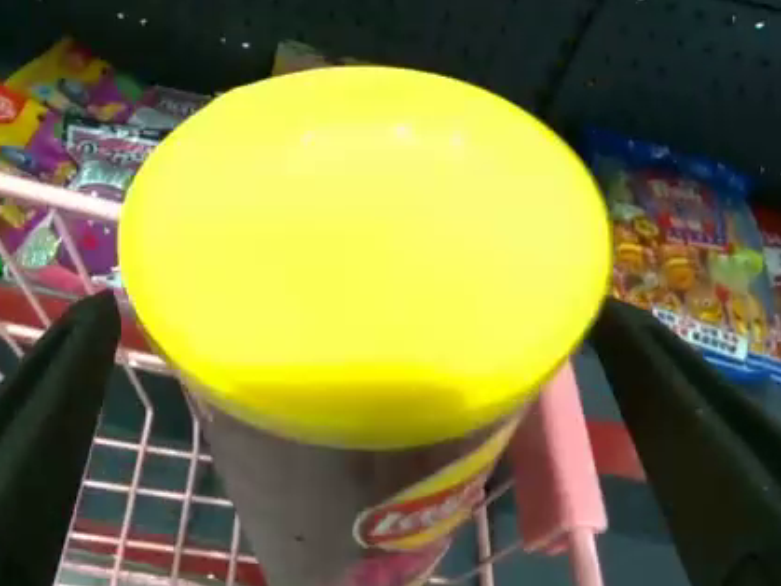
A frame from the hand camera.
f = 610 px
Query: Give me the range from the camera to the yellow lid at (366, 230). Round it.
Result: Around 0.09 m.
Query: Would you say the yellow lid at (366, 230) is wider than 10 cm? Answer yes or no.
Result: No.
